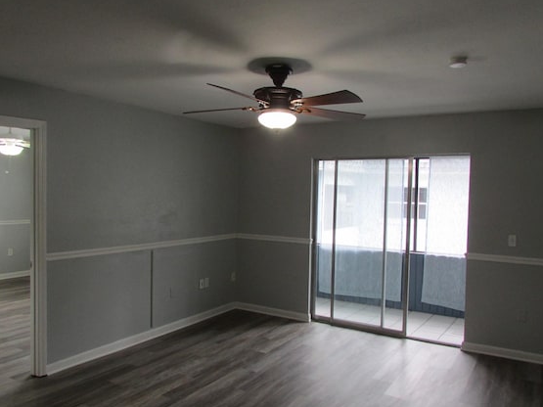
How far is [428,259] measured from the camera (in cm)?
565

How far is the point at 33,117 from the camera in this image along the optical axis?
3551mm

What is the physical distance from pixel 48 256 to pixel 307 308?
9.72 feet

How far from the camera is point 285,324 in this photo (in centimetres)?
517

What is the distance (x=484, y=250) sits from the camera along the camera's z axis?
14.0 feet

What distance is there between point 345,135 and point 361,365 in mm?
2532

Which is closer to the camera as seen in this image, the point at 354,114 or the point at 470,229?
the point at 354,114

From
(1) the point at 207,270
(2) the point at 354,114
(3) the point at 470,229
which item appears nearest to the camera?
(2) the point at 354,114

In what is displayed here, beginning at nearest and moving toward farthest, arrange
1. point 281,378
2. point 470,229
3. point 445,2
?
point 445,2
point 281,378
point 470,229

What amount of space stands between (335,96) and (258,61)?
0.55 m

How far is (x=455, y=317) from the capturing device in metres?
5.54

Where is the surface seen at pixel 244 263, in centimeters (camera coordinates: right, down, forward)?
(-37, 81, 578)

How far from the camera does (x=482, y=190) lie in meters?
4.27

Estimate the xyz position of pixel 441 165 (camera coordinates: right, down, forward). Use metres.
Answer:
(2.11, -0.47, 5.30)

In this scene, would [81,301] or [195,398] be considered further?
[81,301]

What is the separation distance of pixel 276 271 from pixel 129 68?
3264 millimetres

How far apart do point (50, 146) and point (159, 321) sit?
2157 millimetres

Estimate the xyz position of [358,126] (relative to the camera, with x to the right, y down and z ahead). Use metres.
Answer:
(1.00, -0.88, 4.94)

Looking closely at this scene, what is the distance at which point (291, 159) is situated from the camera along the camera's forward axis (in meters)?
5.41

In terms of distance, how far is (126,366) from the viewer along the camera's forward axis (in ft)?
12.7

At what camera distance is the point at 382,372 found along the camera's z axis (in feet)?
12.4

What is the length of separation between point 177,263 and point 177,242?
246 millimetres

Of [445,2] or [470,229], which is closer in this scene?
[445,2]
